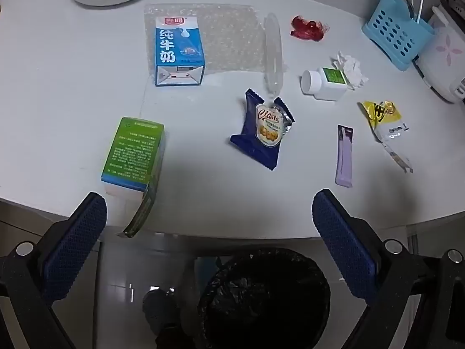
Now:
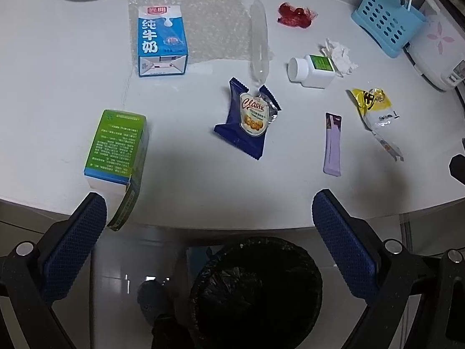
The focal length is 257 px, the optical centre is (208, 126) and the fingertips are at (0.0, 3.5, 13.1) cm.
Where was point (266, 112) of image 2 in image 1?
[281, 124]
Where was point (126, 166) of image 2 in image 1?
[143, 173]
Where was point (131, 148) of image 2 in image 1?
[149, 156]
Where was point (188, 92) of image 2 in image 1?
[204, 102]
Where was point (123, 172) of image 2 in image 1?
[141, 179]
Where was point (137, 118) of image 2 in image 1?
[155, 126]
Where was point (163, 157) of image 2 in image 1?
[179, 165]
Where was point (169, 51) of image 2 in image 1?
[187, 62]
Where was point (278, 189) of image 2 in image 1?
[290, 199]
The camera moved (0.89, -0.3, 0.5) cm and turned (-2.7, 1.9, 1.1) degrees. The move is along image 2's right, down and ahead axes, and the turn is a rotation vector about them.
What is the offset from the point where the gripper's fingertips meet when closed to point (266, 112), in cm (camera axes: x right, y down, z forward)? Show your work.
Same point in image 1: (281, 124)
Lens distortion: small
Without the rotation = (281, 124) rotated by (2.7, -1.9, -1.1) degrees = (272, 111)
Shift in x = 272 − 266 = 6 px, too small to triangulate
Depth by eye ≈ 31.3 cm
Right of the camera ≈ 7.3 cm
Down from the camera ≈ -1.7 cm
From the fingertips = (right, down, depth) − fingertips = (7.3, -1.7, 31.3) − (0.0, 3.5, 13.1) = (7.3, -5.2, 18.2) cm
Is that point where the fingertips would close? no
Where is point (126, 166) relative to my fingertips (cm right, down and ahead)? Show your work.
Same point in image 1: (143, 173)
Lens distortion: small
Without the rotation = (143, 173) rotated by (2.7, -1.9, -1.1) degrees = (135, 162)
Shift in x = 135 − 126 = 9 px, too small to triangulate
Depth by eye ≈ 23.4 cm
Right of the camera ≈ -7.8 cm
Down from the camera ≈ 3.8 cm
From the fingertips = (right, down, depth) − fingertips = (-7.8, 3.8, 23.4) − (0.0, 3.5, 13.1) = (-7.8, 0.3, 10.3) cm
Is that point where the fingertips would close? no
